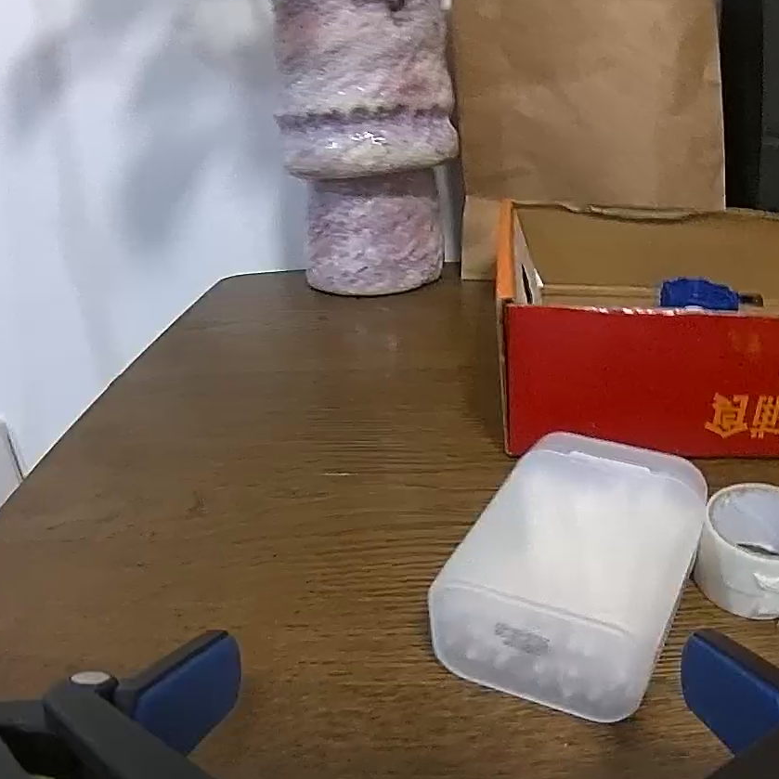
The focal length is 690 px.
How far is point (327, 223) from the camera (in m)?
0.48
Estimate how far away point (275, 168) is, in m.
0.56
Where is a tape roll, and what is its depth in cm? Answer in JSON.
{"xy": [757, 576], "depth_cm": 20.4}
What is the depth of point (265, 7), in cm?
48.1
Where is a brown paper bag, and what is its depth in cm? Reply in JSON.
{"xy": [587, 60], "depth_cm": 44.5}
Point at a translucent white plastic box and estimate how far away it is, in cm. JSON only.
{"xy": [556, 601], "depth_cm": 17.3}
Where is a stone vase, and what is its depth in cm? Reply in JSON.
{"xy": [360, 44], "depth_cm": 39.1}
